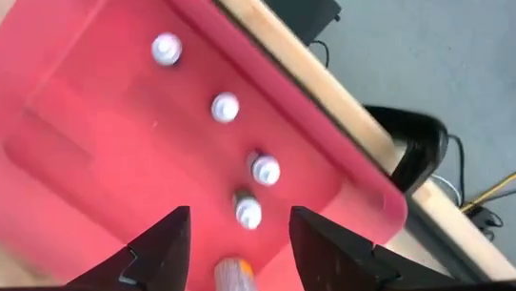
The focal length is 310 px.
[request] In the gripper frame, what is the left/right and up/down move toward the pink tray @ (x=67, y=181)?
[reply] 131 millimeters left and 40 millimeters down.
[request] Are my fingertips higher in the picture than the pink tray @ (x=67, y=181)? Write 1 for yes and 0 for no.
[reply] 0.
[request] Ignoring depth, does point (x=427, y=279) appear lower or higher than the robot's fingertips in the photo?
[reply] Lower.
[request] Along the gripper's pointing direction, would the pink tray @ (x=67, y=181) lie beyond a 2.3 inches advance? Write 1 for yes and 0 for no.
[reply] 1
